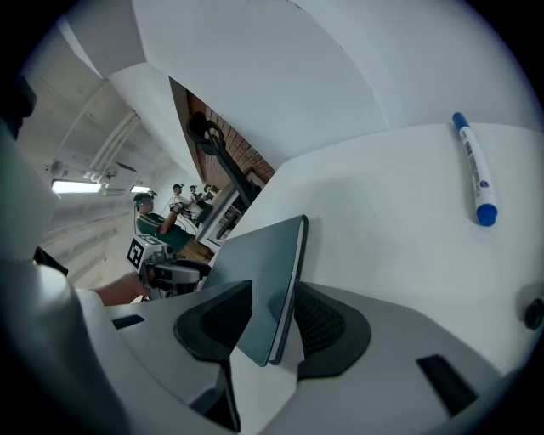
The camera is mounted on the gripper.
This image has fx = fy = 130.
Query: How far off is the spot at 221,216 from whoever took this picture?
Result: ~108.0cm.
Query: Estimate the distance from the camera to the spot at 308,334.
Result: ~7.1cm.
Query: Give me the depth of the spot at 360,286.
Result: ~7.5cm.
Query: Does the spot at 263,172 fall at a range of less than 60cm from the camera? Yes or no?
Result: No.
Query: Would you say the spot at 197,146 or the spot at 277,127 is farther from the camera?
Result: The spot at 197,146.
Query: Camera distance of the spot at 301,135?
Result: ~26.7cm.
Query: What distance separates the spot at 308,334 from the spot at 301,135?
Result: ~34.3cm.
